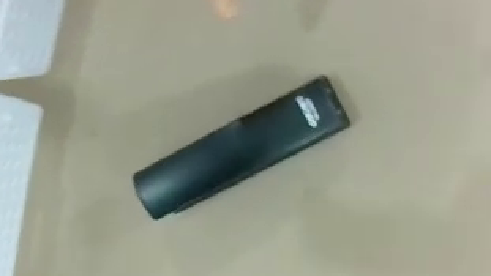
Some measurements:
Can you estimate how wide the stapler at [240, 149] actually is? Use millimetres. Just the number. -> 29
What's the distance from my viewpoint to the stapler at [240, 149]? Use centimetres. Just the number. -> 28.7
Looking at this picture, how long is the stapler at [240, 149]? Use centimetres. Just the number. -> 11.6
